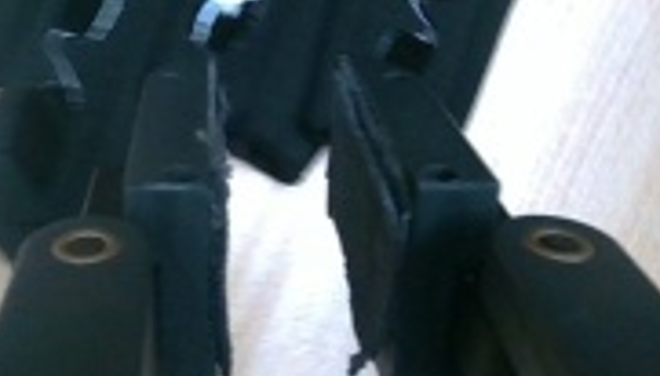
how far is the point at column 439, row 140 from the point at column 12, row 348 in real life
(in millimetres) 51 millimetres
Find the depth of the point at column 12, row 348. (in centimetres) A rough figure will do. 6 centimetres
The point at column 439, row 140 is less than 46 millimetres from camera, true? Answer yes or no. no
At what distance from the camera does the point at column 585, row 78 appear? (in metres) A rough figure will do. 0.17 metres
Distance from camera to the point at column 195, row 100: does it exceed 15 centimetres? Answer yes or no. no
